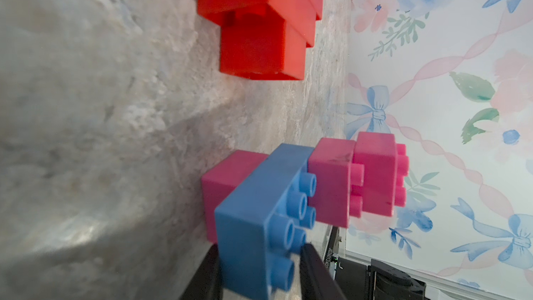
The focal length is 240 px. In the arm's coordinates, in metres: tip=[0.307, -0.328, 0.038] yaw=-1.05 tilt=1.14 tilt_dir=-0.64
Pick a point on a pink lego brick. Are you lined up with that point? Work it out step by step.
Pink lego brick: pixel (379, 154)
Going straight down, the gripper lands at: (215, 236)
Gap right in the picture ~ 0.042 m
Gap up in the picture ~ 0.033 m
Picture right, in the arm's axes = (cos(yaw), sin(yaw)) = (cos(-1.05), sin(-1.05)) = (0.498, -0.867)
Picture up, in the arm's axes = (-sin(yaw), cos(yaw)) = (0.867, 0.498)
Move = gap right * picture right + gap up * picture up = 0.042 * (0.498, -0.867) + 0.033 * (0.867, 0.498) = (0.050, -0.020) m
New position = tip + move = (0.307, -0.328) + (0.050, -0.020) = (0.357, -0.348) m
Distance to move = sqrt(0.050**2 + (-0.020)**2) = 0.054 m
Lined up (within 0.02 m)? 0.054 >= 0.02, so no
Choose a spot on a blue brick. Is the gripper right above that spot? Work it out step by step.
Blue brick: pixel (261, 214)
Going straight down, the gripper lands at: (215, 236)
Gap right in the picture ~ -0.017 m, after correcting for the viewing angle (in raw pixels, the point is right of the landing spot)
Gap up in the picture ~ 0.025 m
Picture right, in the arm's axes = (cos(yaw), sin(yaw)) = (cos(-1.05), sin(-1.05)) = (0.498, -0.867)
Picture up, in the arm's axes = (-sin(yaw), cos(yaw)) = (0.867, 0.498)
Move = gap right * picture right + gap up * picture up = -0.017 * (0.498, -0.867) + 0.025 * (0.867, 0.498) = (0.013, 0.027) m
New position = tip + move = (0.307, -0.328) + (0.013, 0.027) = (0.320, -0.301) m
Distance to move = sqrt(0.013**2 + 0.027**2) = 0.030 m
Lined up (within 0.02 m)? 0.030 >= 0.02, so no
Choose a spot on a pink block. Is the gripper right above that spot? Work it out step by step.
Pink block: pixel (336, 200)
Going straight down, the gripper lands at: (215, 236)
Gap right in the picture ~ 0.029 m
Gap up in the picture ~ 0.014 m
Picture right, in the arm's axes = (cos(yaw), sin(yaw)) = (cos(-1.05), sin(-1.05)) = (0.498, -0.867)
Picture up, in the arm's axes = (-sin(yaw), cos(yaw)) = (0.867, 0.498)
Move = gap right * picture right + gap up * picture up = 0.029 * (0.498, -0.867) + 0.014 * (0.867, 0.498) = (0.027, -0.018) m
New position = tip + move = (0.307, -0.328) + (0.027, -0.018) = (0.334, -0.346) m
Distance to move = sqrt(0.027**2 + (-0.018)**2) = 0.032 m
Lined up (within 0.02 m)? 0.032 >= 0.02, so no
